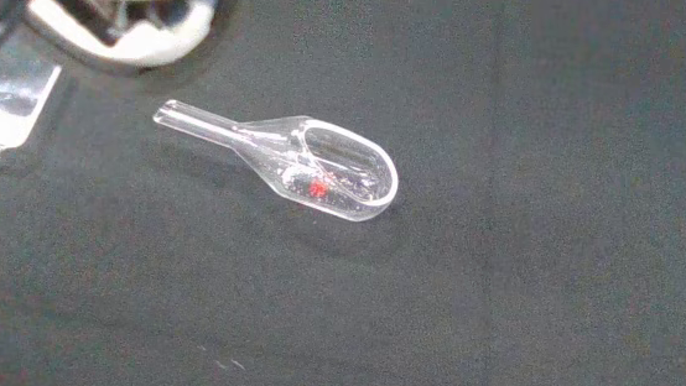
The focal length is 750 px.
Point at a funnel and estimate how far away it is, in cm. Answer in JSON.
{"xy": [316, 163], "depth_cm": 32.4}
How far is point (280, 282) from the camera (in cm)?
30.8
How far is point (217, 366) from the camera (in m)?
0.28
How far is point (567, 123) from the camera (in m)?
0.40
